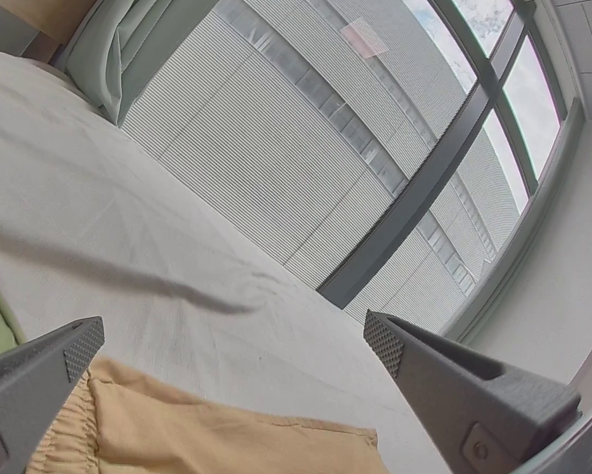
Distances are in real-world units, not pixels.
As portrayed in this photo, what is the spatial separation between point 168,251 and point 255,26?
961mm

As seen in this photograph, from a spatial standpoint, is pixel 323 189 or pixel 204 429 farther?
pixel 323 189

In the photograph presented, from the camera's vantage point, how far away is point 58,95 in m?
0.445

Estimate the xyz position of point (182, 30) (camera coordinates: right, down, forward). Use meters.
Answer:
(-0.345, -0.667, 0.685)

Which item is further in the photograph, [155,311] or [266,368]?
[266,368]

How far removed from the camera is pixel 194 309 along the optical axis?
0.331 metres

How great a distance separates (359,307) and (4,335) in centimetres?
153.3

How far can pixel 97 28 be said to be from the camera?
525mm

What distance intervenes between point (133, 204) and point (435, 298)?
5.900ft

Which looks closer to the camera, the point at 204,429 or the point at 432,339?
the point at 432,339

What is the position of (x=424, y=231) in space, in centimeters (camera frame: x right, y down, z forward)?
(69.6, -1.4, 149.1)

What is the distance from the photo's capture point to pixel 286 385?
36.8 centimetres

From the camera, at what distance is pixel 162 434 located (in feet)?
0.388

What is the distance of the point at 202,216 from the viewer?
75.4 centimetres

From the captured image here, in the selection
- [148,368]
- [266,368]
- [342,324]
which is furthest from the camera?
[342,324]

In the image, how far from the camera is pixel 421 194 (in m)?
1.377

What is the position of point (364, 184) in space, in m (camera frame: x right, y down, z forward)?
(0.331, -0.240, 1.316)

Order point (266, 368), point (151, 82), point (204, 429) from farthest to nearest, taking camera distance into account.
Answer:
1. point (151, 82)
2. point (266, 368)
3. point (204, 429)

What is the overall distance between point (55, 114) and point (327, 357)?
76.3 cm

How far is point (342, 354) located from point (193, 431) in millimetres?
623

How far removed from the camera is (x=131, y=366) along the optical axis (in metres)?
0.185

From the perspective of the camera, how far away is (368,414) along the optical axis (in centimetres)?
50.3

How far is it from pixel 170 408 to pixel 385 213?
1407mm
